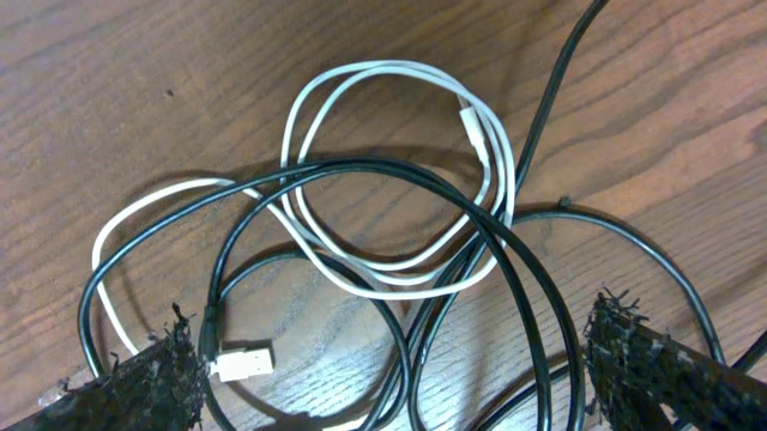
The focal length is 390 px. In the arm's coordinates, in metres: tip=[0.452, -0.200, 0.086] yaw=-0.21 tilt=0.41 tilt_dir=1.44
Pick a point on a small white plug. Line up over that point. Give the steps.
Small white plug: pixel (241, 363)
Going straight down, the gripper lands at: (386, 282)
Gap right in the picture ≈ -0.072 m
Gap up in the picture ≈ -0.043 m
Picture right, in the arm's axes = (cos(yaw), sin(yaw)) = (cos(-0.21), sin(-0.21)) = (0.978, -0.208)
Picture up, in the arm's axes = (-sin(yaw), cos(yaw)) = (0.208, 0.978)
Move = gap right * picture right + gap up * picture up = -0.072 * (0.978, -0.208) + (-0.043) * (0.208, 0.978) = (-0.079, -0.027) m
Target = tip + move = (0.452, -0.200) + (-0.079, -0.027) = (0.373, -0.227) m
Distance to move = sqrt((-0.079)^2 + (-0.027)^2) = 0.083 m
Lined up already (within 0.02 m)? 0.083 >= 0.02, so no
